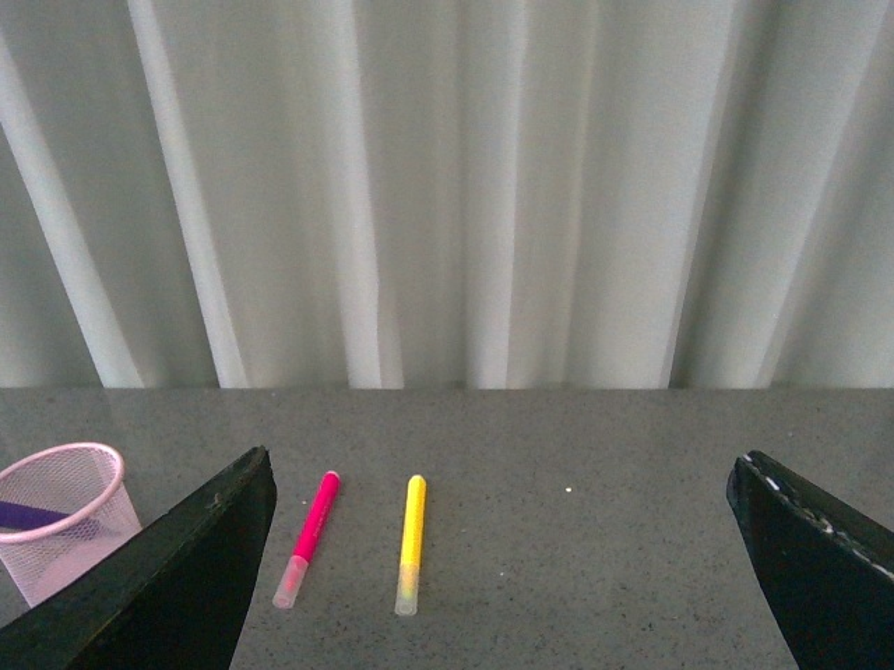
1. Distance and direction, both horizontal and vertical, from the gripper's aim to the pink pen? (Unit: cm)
12.2 to the left / 29.3 down
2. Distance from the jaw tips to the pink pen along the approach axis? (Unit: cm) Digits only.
21.6
